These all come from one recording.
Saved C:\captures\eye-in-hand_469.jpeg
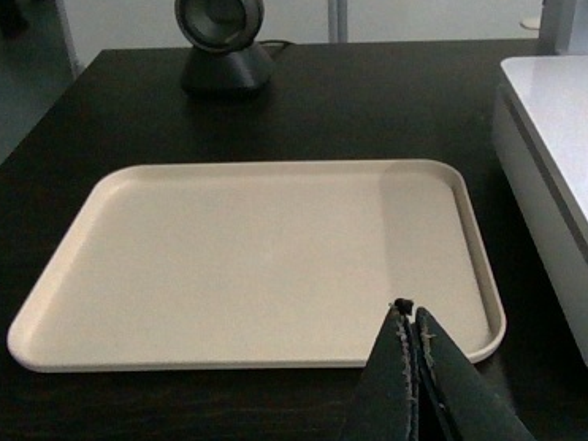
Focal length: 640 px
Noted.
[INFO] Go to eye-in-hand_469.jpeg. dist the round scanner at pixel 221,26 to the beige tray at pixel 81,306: 36.3cm.
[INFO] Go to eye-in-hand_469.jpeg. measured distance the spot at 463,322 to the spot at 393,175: 18.0cm.
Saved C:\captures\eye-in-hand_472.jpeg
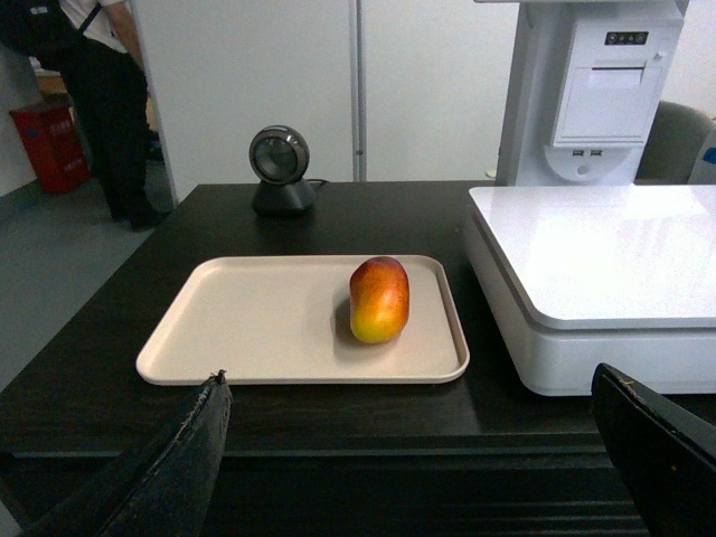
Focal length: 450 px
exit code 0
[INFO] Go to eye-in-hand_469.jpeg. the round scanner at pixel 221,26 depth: 68.2cm.
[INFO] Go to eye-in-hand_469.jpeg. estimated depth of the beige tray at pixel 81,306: 44.3cm.
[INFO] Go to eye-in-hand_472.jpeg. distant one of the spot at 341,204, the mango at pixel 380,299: The spot at 341,204.
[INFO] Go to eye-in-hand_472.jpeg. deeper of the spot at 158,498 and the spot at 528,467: The spot at 528,467.
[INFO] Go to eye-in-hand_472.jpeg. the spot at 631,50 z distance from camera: 52.8cm.
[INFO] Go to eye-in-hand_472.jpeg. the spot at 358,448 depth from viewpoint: 35.1cm.
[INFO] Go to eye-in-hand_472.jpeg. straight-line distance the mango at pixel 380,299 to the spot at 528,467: 18.6cm.
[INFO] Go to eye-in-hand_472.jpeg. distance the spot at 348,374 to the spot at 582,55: 45.9cm.
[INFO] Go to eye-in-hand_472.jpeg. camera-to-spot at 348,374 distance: 40.5cm.
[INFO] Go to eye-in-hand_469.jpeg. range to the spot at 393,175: 54.2cm.
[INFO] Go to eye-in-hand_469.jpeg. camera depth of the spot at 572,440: 32.8cm.
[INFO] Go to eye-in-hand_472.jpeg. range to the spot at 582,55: 52.9cm.
